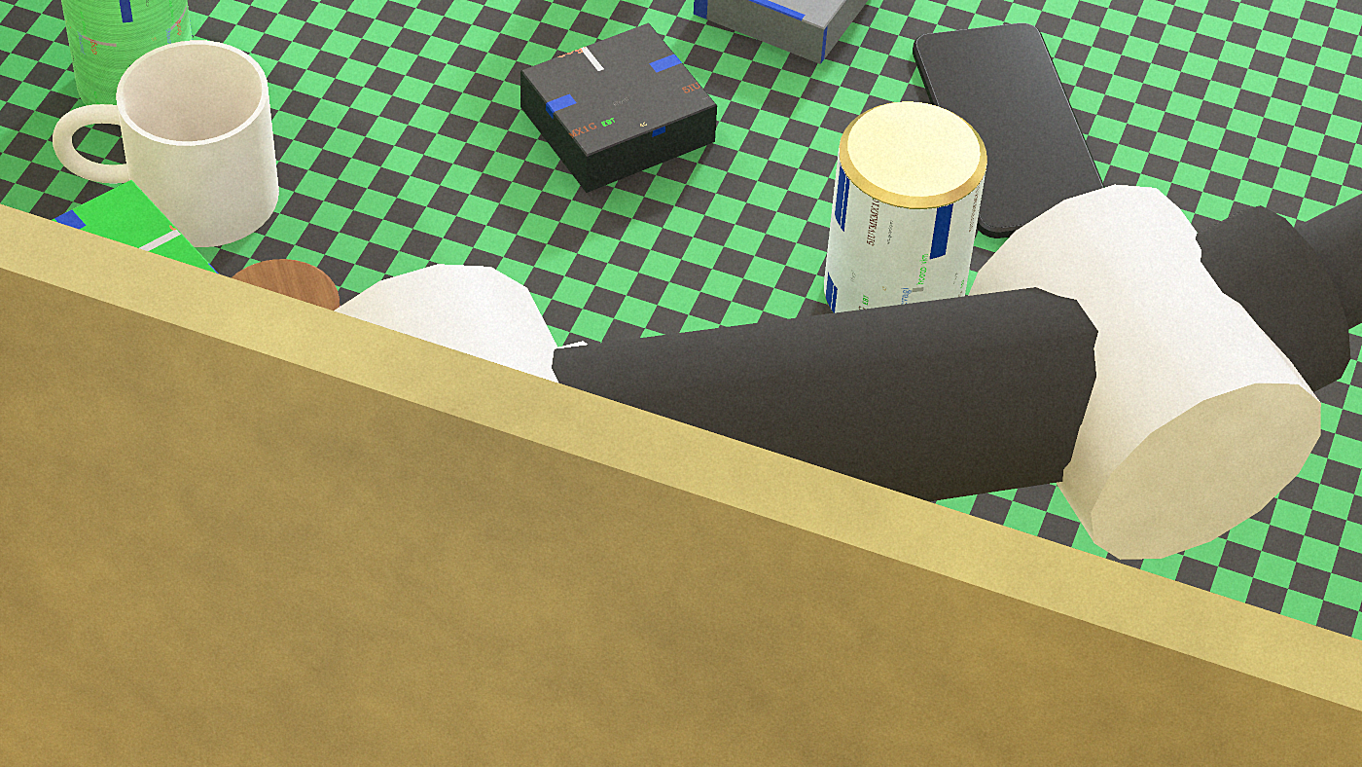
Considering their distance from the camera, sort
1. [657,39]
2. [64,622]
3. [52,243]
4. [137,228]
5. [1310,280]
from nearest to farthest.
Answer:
1. [52,243]
2. [64,622]
3. [1310,280]
4. [137,228]
5. [657,39]

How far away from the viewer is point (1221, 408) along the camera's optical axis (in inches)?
39.72

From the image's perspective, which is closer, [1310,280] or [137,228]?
[1310,280]

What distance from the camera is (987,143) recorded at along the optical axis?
1553 mm

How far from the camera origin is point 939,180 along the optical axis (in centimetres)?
139.1

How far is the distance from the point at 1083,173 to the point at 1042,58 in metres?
0.09

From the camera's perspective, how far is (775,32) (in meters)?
1.60

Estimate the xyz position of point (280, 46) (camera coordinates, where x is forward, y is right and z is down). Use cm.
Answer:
(159.5, -22.6, -19.0)

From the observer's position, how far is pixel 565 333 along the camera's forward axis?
4.806 ft

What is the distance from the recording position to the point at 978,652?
0.70m

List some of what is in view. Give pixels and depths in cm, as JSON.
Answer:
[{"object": "box", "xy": [618, 107], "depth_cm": 153.0}, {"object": "phone", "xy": [1010, 119], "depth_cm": 156.6}]

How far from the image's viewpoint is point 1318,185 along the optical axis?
1.55 m

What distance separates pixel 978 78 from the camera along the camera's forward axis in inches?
62.43

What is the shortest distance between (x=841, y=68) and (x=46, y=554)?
0.84m

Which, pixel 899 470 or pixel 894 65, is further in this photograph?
pixel 894 65

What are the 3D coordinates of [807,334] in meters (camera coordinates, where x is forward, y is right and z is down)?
(1.007, 0.045, -0.018)

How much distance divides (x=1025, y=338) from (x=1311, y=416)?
0.369 feet

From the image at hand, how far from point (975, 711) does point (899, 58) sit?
0.92 meters
